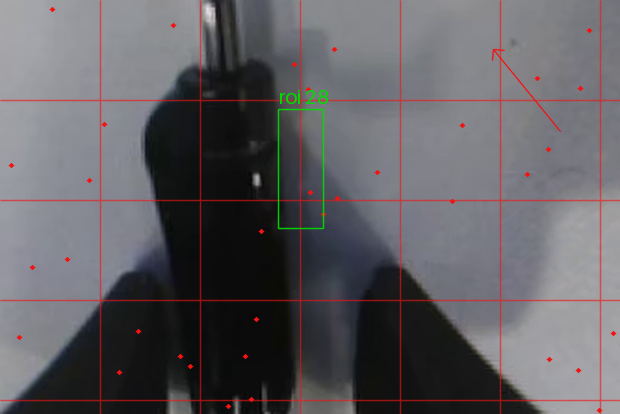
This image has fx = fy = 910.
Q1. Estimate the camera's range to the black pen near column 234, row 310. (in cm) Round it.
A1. 11 cm

